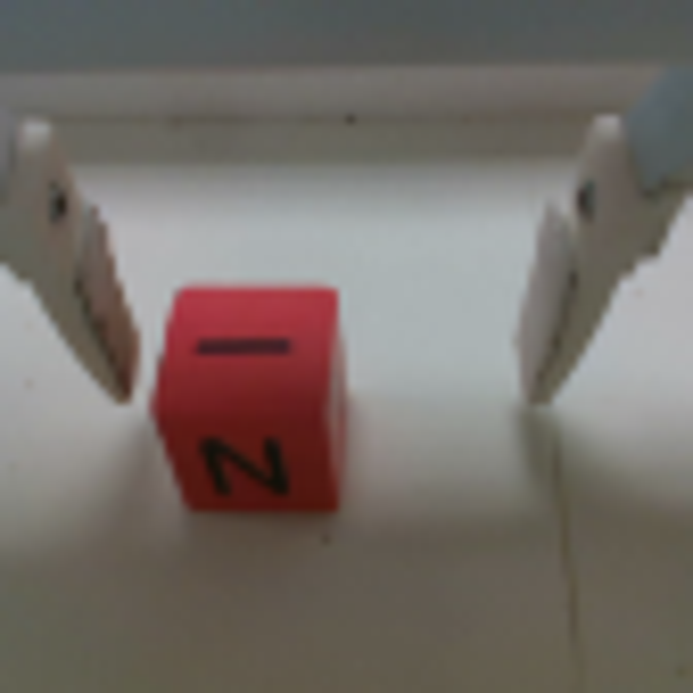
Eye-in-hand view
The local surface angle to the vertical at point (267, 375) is 89 deg.
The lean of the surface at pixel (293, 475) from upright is 2 deg.
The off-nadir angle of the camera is 40 deg.
